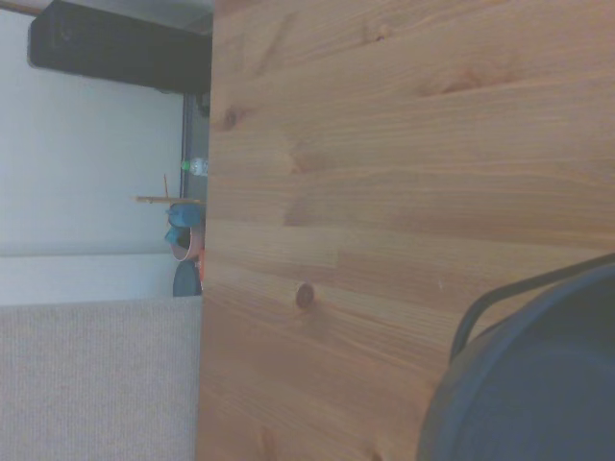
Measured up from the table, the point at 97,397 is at four inches.
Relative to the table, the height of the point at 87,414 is four inches.
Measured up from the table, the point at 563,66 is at zero inches.
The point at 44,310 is six inches above the table.
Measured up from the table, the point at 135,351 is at two inches.
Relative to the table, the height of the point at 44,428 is six inches.
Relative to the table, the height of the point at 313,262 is zero inches.
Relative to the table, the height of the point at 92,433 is four inches.
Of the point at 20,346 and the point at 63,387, the point at 63,387 is lower.
